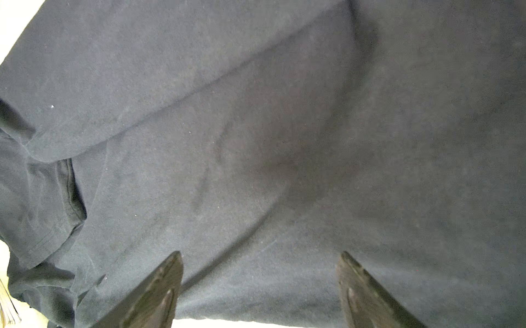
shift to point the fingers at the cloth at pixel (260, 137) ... right 2 mm, then up 42 mm
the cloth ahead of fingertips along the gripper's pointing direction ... 66 mm
